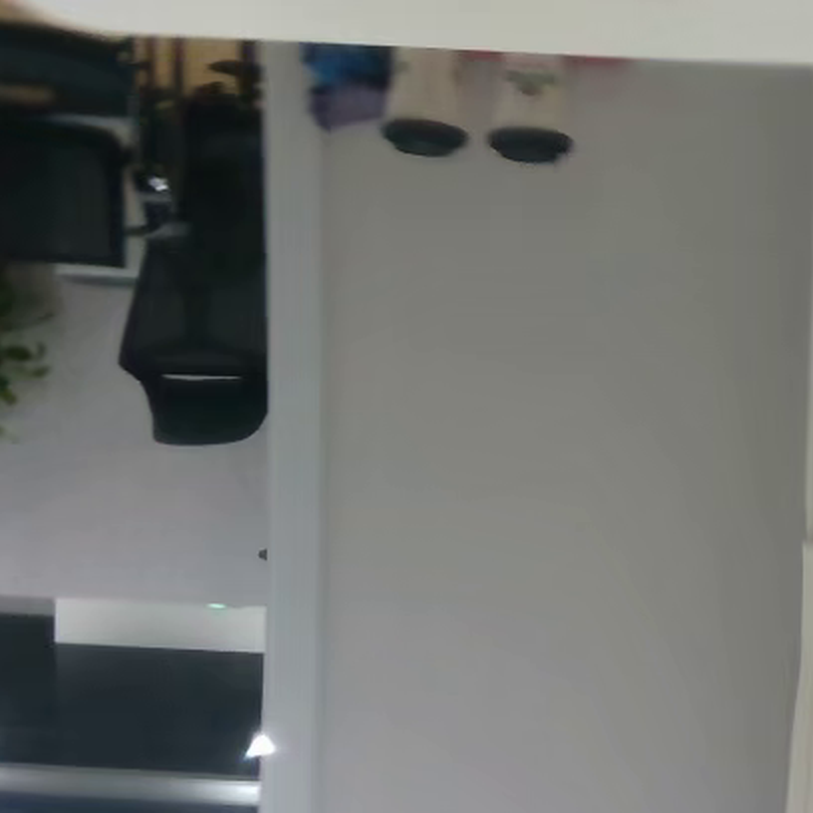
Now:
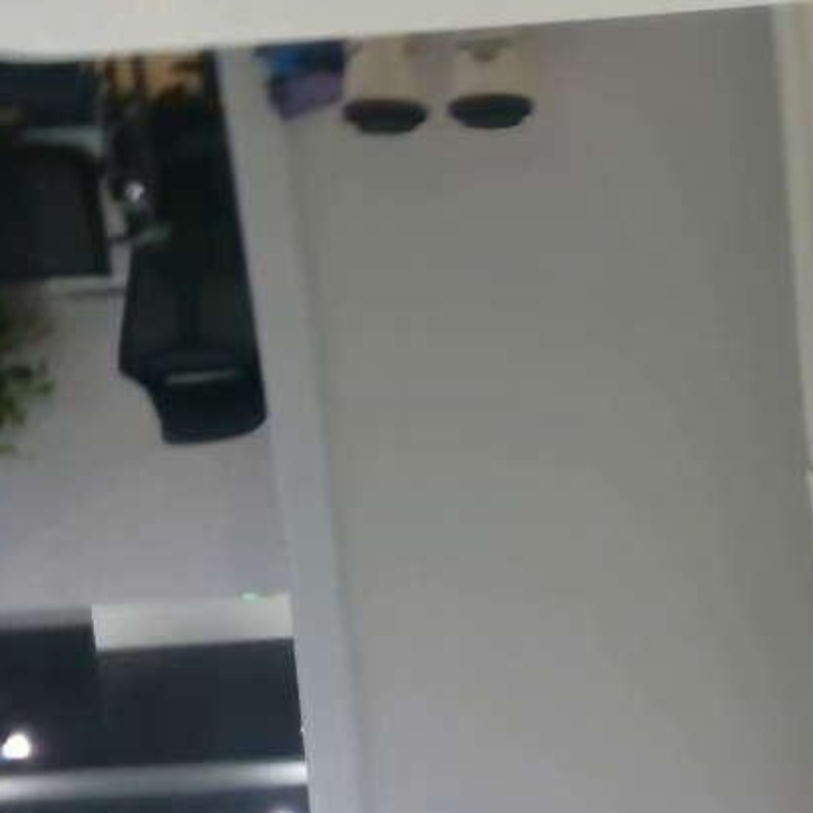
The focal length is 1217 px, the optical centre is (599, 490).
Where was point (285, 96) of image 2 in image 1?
[327, 107]
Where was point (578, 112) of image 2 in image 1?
[615, 158]
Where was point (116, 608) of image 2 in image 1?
[80, 603]
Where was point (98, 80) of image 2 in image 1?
[136, 72]
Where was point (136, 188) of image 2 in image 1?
[159, 183]
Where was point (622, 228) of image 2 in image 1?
[645, 277]
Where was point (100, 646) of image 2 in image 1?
[59, 640]
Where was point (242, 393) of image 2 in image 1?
[242, 398]
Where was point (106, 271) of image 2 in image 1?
[119, 262]
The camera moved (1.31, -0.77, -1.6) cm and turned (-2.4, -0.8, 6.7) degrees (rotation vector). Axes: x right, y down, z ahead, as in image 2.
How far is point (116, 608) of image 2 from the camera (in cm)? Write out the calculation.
Same point in image 1: (80, 603)
Lens distortion: small
Corrected for the turn = (80, 603) rotated by (2.4, 0.8, -6.7) degrees = (116, 610)
Disparity in y = 610 − 608 = 2 px, too small to triangulate
Depth ≈ 624.5 cm
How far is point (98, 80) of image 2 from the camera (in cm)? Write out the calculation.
Same point in image 1: (136, 72)
Lens distortion: small
Corrected for the turn = (136, 72) rotated by (2.4, 0.8, -6.7) degrees = (100, 74)
Disparity in y = 74 − 80 = -6 px, too small to triangulate
Depth ≈ 267.9 cm
